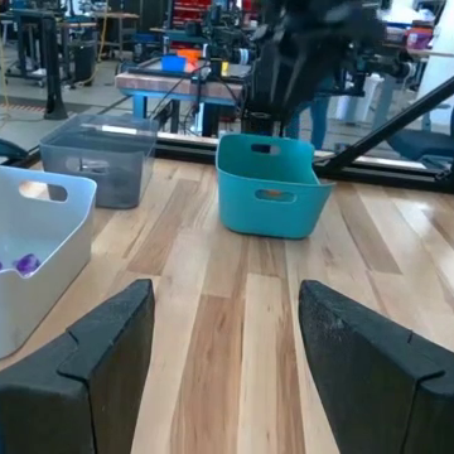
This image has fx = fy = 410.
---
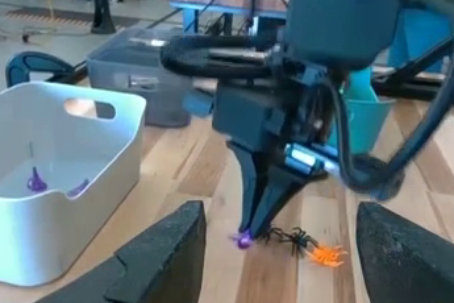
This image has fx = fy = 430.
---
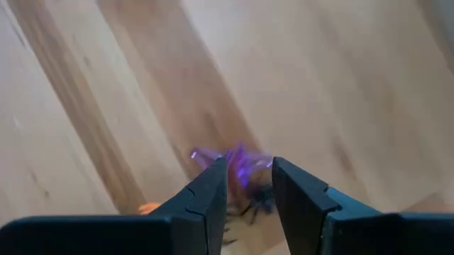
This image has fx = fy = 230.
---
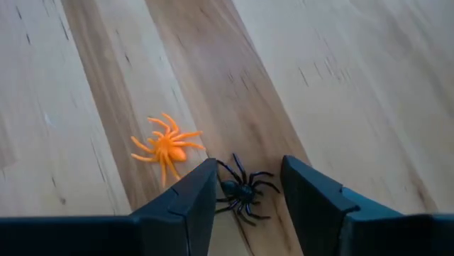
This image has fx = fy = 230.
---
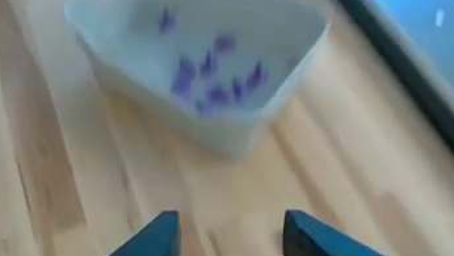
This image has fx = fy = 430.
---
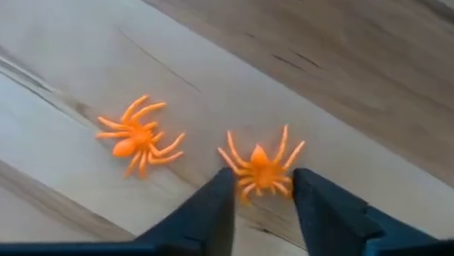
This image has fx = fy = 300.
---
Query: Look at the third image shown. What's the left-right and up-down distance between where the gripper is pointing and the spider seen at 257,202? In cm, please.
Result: 0.4cm to the right, then 3.0cm down
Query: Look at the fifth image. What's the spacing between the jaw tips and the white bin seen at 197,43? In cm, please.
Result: ~34.9cm
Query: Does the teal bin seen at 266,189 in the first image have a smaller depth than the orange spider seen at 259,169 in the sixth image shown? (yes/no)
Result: no
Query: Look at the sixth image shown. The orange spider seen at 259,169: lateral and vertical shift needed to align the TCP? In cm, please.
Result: 0.4cm to the left, then 0.4cm up
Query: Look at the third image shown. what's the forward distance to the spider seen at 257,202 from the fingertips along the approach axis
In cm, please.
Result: ~1.2cm
